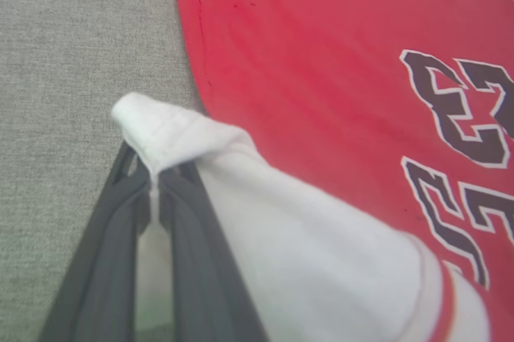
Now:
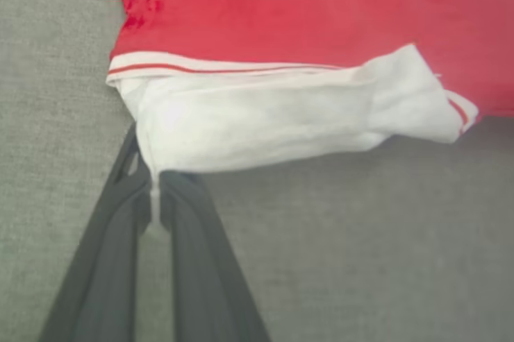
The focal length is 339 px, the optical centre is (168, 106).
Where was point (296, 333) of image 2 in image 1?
out of view
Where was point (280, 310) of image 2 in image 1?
out of view
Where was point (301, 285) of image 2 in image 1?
out of view
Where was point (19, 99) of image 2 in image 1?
out of view
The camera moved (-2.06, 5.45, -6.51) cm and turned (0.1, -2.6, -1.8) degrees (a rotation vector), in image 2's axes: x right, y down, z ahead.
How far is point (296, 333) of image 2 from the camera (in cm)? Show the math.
Same point in image 1: out of view, so can't triangulate
Estimated depth ≈ 14.3 cm
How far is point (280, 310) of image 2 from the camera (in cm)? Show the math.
Same point in image 1: out of view, so can't triangulate
Estimated depth ≈ 14.6 cm
